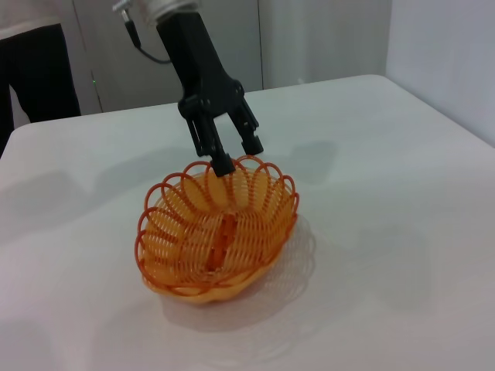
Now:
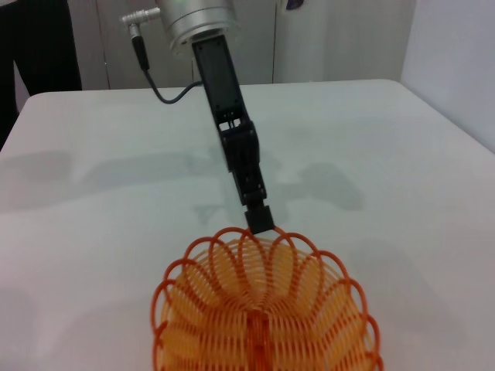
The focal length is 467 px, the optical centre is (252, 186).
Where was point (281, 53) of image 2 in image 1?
[266, 57]
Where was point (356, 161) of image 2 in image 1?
[345, 163]
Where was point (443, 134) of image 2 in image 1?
[431, 126]
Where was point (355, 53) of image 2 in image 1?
[338, 51]
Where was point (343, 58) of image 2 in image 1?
[327, 56]
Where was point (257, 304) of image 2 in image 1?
moved
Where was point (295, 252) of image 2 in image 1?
moved
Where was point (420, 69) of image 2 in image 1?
[402, 62]
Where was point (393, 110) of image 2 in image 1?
[379, 106]
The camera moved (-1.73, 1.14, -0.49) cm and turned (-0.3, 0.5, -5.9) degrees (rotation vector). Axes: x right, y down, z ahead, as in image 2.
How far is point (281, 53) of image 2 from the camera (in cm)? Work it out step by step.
Same point in image 1: (266, 57)
Lens distortion: small
Corrected for the turn = (266, 57) rotated by (0.3, -0.5, 5.9) degrees = (275, 56)
Shift in x = 275 − 281 = -6 px, too small to triangulate
Depth ≈ 159.8 cm
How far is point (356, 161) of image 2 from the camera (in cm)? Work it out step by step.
Same point in image 1: (345, 163)
Lens distortion: small
Corrected for the turn = (345, 163) rotated by (0.3, -0.5, 5.9) degrees = (343, 170)
Shift in x = 343 − 356 = -13 px
Pixels from centre = 343 − 252 = 91 px
Depth = (focal length × move right − pixels from centre × move ahead) / shift = (467 × (-1.73) − 91 × (-0.49)) / (-13) = (-807.91 − (-44.59)) / (-13) = -763.32 / (-13) = 58.7 cm
